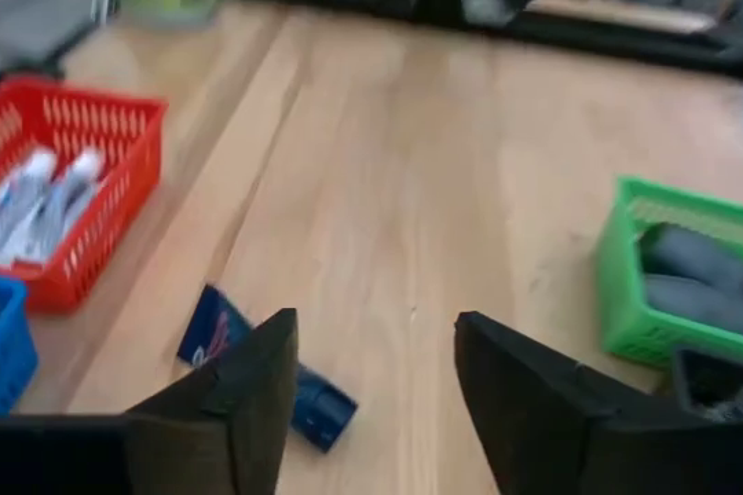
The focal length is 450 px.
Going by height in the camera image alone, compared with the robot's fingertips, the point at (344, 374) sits lower.
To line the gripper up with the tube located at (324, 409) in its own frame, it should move 0.013 m left and 0.085 m down.
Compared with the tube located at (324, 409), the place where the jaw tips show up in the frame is higher.
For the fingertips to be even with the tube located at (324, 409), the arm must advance 0.071 m.
